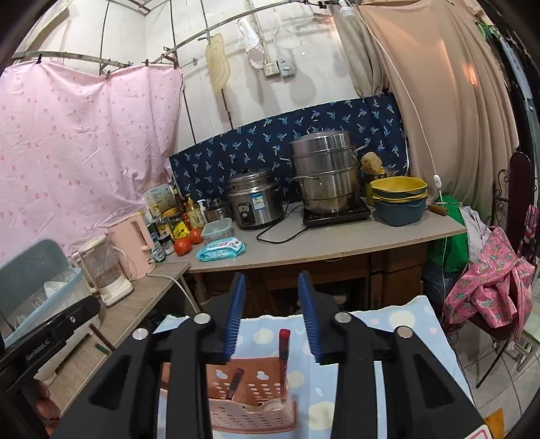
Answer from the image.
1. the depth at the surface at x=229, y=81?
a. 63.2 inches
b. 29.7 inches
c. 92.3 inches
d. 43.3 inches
d. 43.3 inches
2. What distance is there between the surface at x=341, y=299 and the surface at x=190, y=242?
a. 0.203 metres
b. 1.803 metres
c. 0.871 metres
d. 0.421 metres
c. 0.871 metres
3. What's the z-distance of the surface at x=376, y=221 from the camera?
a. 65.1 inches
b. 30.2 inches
b. 30.2 inches
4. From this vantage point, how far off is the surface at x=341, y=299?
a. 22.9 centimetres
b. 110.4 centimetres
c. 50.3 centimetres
b. 110.4 centimetres
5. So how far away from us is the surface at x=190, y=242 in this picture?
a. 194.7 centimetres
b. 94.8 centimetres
b. 94.8 centimetres
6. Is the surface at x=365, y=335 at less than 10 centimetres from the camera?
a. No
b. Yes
b. Yes
